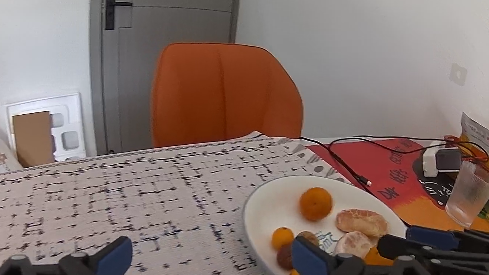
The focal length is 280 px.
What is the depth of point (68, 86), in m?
1.365
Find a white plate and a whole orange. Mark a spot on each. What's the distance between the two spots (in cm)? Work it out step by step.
White plate: at (272, 207), depth ≈ 32.1 cm
Whole orange: at (315, 204), depth ≈ 32.1 cm
Difference in the image plane ≈ 5.6 cm
Depth difference = 32.1 - 32.1 = 0.0 cm
Straight-line distance = √(difference in the image plane² + depth difference²) = √(5.6² + 0.0²) = 5.6 cm
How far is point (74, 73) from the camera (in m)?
1.344
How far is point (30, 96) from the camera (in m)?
1.286
